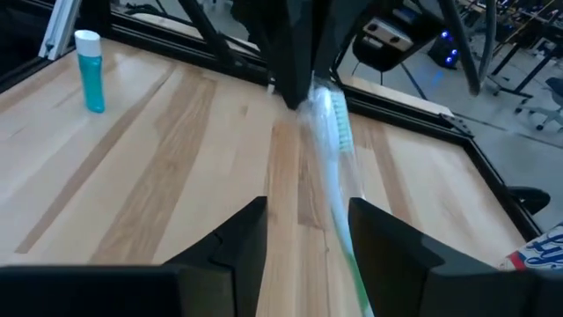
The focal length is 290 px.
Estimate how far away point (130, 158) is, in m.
0.32
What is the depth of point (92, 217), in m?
0.26
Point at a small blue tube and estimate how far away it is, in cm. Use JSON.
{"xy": [89, 70], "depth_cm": 32.1}
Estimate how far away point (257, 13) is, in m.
0.16
